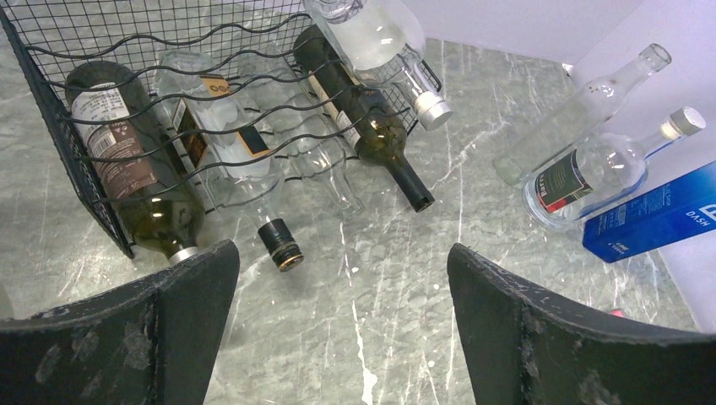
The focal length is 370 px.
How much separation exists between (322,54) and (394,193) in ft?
0.704

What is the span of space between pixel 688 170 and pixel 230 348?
821 mm

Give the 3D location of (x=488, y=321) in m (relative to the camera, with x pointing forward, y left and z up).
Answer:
(0.105, -0.038, -0.034)

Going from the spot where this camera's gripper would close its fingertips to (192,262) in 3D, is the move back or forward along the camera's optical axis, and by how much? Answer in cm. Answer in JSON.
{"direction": "back", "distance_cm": 3.8}

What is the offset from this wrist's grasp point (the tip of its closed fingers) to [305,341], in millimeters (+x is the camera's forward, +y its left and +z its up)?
(245, 50, -131)

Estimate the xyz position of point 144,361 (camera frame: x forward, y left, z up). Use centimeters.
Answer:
(8.2, 4.8, -3.6)

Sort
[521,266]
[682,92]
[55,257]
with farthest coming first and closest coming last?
[682,92] → [521,266] → [55,257]

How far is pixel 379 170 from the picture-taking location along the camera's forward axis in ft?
1.738

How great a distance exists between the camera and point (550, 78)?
0.796 meters

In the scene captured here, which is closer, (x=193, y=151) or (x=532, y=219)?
(x=193, y=151)

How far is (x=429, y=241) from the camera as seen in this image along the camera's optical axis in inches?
19.80

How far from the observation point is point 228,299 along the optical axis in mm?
137

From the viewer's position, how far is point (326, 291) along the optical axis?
426 mm

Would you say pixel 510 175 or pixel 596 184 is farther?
pixel 510 175

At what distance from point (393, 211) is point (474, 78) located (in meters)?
0.367

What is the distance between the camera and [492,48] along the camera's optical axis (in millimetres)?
772

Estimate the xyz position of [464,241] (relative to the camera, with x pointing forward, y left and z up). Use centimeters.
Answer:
(52.3, -15.5, -5.3)

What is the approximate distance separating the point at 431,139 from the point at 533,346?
1.763ft

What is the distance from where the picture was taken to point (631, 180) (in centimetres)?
47.9

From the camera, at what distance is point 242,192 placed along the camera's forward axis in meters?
0.368

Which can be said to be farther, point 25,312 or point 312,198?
point 312,198

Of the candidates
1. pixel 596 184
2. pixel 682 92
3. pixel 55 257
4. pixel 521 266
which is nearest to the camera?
pixel 55 257

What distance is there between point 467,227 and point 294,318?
0.930 ft

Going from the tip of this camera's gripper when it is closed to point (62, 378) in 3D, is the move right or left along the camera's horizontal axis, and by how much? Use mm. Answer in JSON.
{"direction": "left", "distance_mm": 42}

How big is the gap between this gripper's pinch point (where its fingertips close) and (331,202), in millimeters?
333

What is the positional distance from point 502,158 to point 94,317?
61.0 cm

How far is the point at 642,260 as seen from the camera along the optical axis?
0.632 meters
